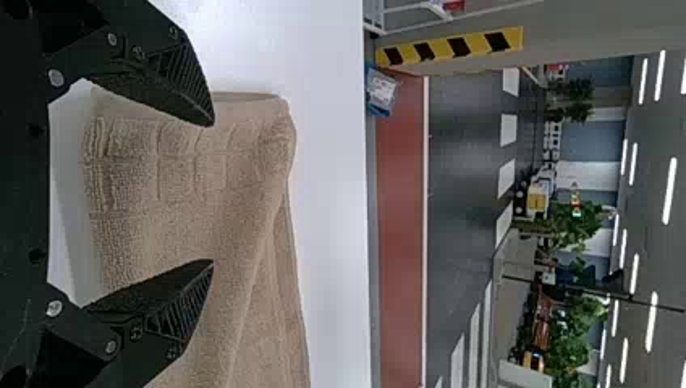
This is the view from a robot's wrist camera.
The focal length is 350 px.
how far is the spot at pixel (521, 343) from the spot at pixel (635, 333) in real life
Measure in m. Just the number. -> 2.58
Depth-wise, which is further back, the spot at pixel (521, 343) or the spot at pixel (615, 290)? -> spot at pixel (521, 343)
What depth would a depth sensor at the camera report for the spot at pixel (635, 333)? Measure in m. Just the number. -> 7.88
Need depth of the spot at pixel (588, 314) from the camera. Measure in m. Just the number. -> 11.07
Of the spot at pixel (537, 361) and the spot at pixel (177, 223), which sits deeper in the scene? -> spot at pixel (537, 361)
